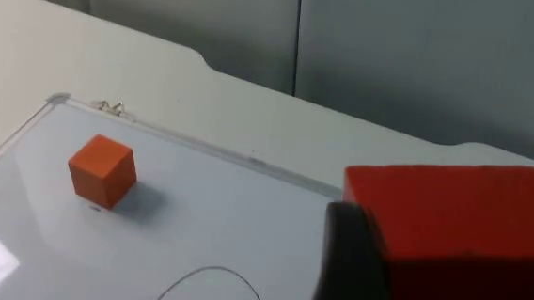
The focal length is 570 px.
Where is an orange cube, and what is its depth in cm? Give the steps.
Position in the image: (102, 168)
Opposite edges: (79, 194), (127, 147)
Span in the image = √((127 − 79)² + (194 − 147)²) = 67 px
Actual span ≈ 7.6 cm
Depth = focal length × actual span / span in the image = 570 × 7.6 / 67 = 64.7 cm
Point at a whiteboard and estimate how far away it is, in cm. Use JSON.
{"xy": [214, 219], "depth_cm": 62.1}
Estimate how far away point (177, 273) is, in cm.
57.0
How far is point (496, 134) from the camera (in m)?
0.757
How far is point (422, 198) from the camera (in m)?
0.123
